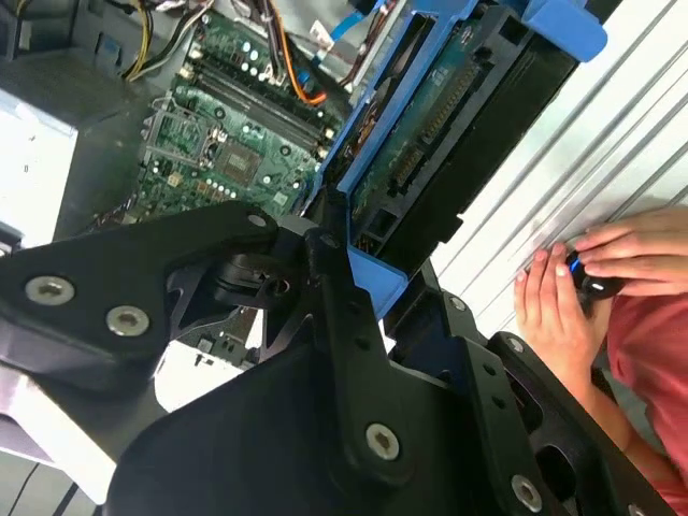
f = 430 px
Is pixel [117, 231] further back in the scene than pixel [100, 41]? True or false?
False
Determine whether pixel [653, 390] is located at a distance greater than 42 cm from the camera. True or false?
True
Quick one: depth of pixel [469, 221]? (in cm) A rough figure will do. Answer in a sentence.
Along the camera's viewing axis, pixel [469, 221] is 50 cm out.
